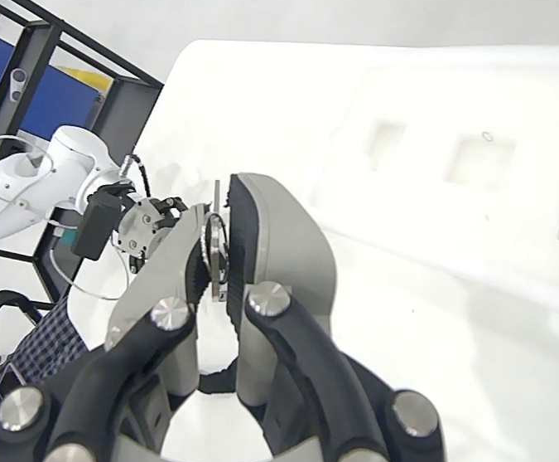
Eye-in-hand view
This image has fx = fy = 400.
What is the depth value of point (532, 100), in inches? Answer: ~13.6 in
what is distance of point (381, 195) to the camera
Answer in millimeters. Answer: ~406 mm
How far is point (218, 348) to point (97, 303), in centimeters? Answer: ~31.5 cm
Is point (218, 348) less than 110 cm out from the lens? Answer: yes
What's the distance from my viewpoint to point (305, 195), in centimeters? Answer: ~45.0 cm
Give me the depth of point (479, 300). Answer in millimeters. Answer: ~367 mm
